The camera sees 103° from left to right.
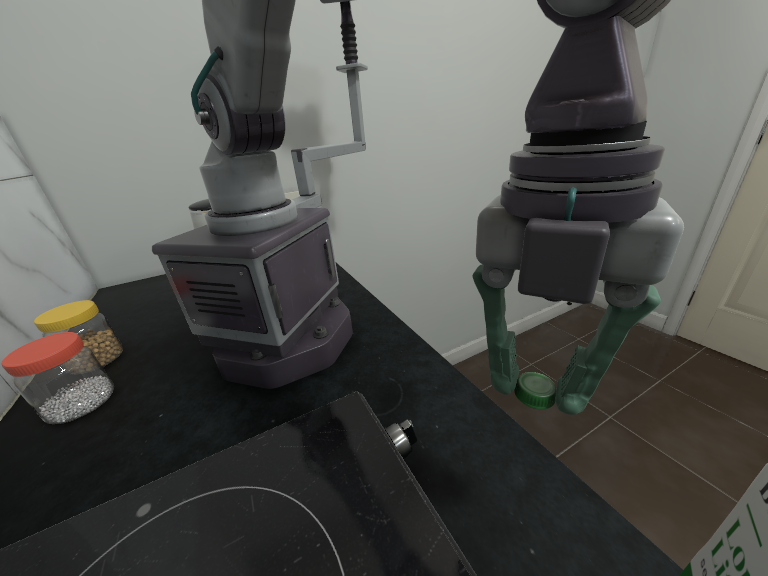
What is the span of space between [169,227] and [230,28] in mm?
761

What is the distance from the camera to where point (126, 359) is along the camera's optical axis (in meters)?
0.54

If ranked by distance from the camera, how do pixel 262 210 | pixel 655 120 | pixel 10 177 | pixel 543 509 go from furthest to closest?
pixel 655 120
pixel 10 177
pixel 262 210
pixel 543 509

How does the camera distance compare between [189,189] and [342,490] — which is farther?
[189,189]

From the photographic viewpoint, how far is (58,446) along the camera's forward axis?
0.39m

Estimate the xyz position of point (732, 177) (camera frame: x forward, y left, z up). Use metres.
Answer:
(1.393, -1.584, 0.502)

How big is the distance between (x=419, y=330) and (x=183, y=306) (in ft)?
3.82

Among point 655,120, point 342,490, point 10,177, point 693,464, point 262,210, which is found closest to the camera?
point 342,490

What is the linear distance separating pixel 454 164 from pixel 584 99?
1.20 meters

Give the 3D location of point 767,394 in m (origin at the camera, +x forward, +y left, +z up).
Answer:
(1.372, -1.717, -0.477)

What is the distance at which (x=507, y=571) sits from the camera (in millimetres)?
247

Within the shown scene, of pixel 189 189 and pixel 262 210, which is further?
pixel 189 189

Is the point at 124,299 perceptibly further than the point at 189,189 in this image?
No

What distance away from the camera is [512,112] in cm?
127.1

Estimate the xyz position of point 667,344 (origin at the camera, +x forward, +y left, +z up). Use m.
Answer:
(1.711, -1.582, -0.315)

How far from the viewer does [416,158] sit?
3.753ft

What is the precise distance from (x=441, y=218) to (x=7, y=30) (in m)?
1.23

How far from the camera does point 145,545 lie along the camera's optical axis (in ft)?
0.74

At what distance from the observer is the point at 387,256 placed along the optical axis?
1246mm

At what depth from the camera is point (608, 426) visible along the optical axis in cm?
129.6

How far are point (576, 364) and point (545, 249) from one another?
0.316 ft

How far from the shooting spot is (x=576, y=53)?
0.12 metres

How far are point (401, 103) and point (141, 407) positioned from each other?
1.08m
